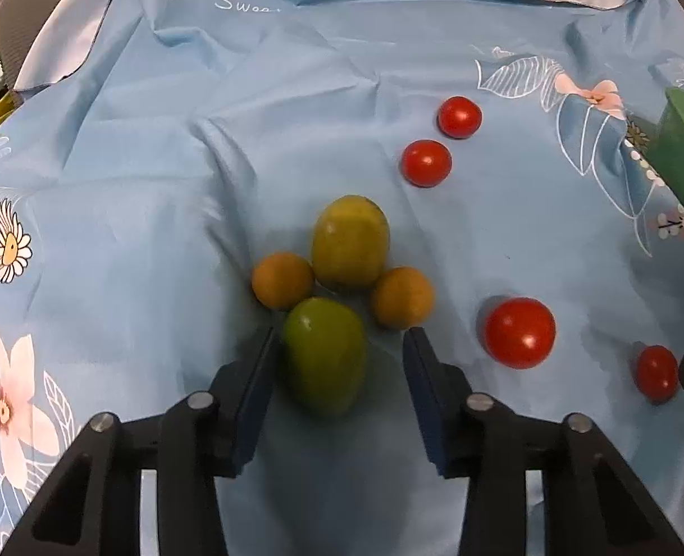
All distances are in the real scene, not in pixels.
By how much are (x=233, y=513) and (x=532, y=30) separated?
0.552 metres

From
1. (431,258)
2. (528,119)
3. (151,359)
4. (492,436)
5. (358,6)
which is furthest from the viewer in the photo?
(358,6)

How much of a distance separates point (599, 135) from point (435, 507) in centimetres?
26.0

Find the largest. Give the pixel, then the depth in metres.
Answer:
(519, 331), 0.123 metres

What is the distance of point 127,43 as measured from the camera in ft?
0.848

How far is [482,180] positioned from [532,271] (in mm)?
65

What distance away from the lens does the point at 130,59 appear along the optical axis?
251mm

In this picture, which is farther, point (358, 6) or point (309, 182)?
point (358, 6)

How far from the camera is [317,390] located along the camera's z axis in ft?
0.375

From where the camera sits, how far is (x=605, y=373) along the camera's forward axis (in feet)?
0.436

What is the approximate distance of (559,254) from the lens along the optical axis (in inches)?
6.55

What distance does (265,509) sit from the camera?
0.354 feet

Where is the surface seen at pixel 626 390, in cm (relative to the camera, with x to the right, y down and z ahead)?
(14.6, 6.3, 12.6)

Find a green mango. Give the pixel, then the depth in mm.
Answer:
[324, 354], 115 mm

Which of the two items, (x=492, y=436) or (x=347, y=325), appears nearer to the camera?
(x=492, y=436)

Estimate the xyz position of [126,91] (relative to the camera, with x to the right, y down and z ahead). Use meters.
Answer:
(-0.193, -0.159, 0.228)

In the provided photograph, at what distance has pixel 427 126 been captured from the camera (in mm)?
207

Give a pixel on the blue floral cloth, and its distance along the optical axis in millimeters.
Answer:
(166, 174), 151 millimeters

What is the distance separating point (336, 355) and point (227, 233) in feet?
0.229

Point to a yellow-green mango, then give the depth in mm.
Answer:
[350,242], 134 mm

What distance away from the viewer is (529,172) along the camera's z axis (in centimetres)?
19.6
